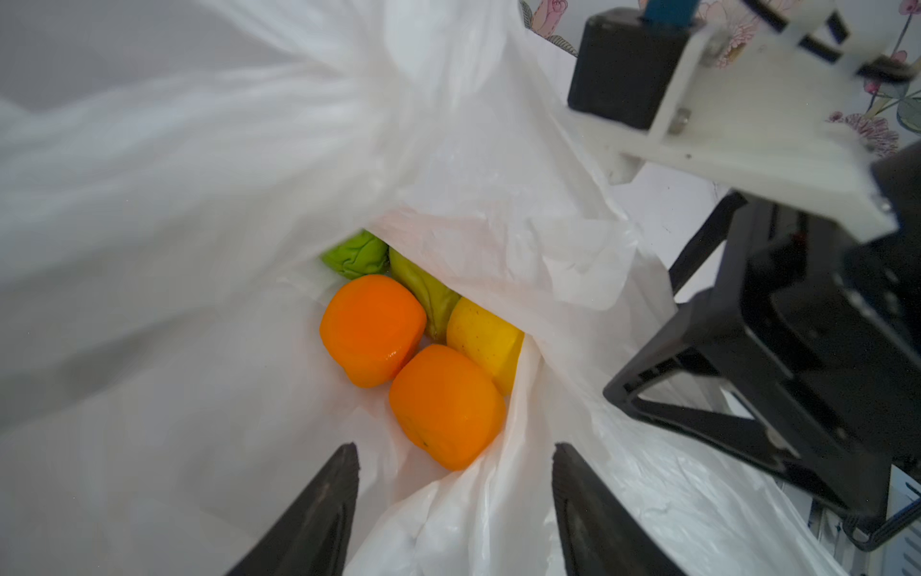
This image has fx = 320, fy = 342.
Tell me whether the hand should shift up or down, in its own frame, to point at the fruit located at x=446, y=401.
It's down.
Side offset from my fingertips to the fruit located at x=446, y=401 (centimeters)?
Estimate: 0.4 centimeters to the left.
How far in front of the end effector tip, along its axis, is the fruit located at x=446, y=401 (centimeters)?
I'd say 7.9 centimeters.
